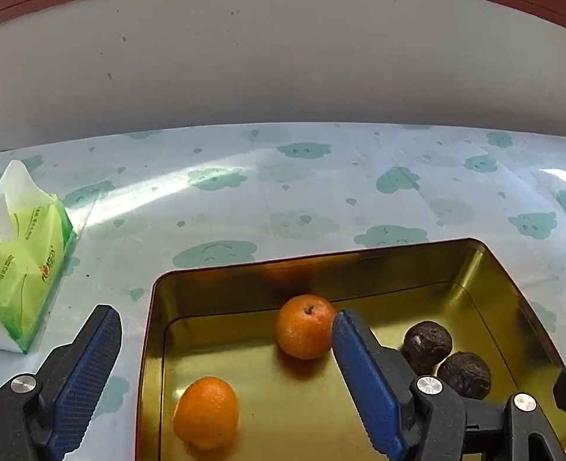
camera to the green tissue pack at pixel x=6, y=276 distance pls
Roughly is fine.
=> 20 cm.
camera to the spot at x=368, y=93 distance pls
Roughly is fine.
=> 60 cm.
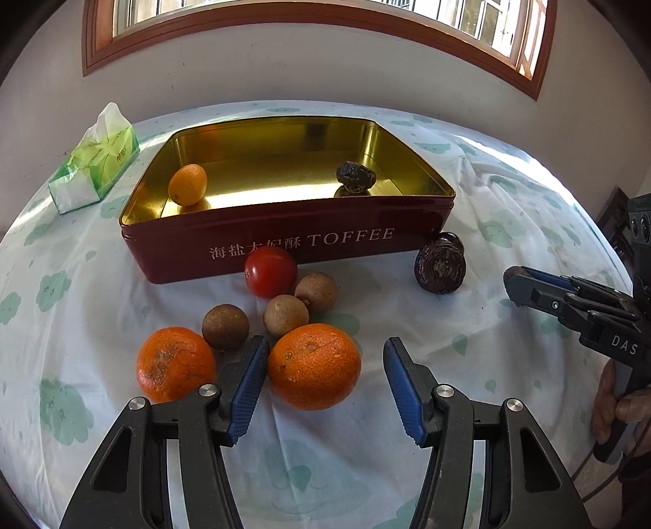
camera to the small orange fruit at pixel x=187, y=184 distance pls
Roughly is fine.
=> 18 cm.
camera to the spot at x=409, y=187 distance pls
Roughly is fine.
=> 23 cm.
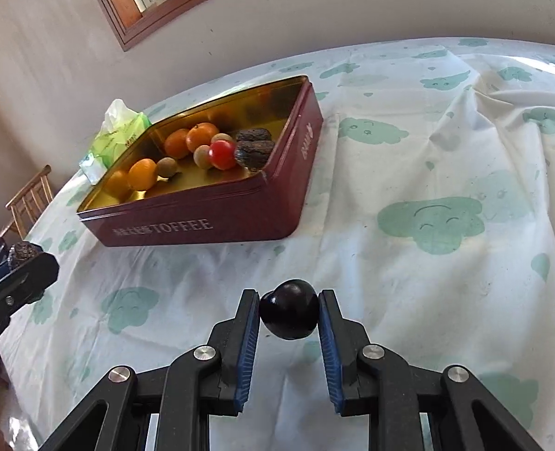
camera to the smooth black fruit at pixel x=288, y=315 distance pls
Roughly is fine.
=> 11 cm.
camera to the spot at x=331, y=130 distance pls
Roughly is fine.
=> 26 cm.
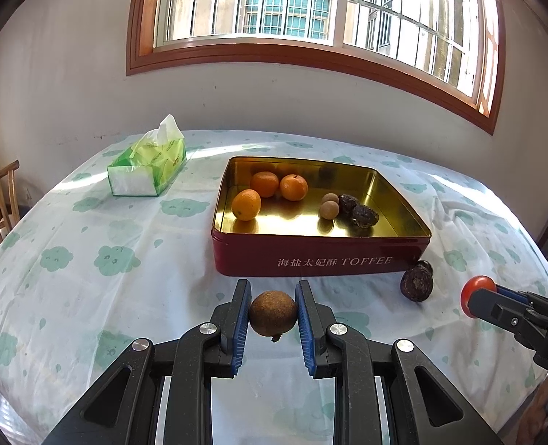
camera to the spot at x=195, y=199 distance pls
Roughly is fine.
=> 31 cm.
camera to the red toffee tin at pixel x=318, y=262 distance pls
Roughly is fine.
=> 20 cm.
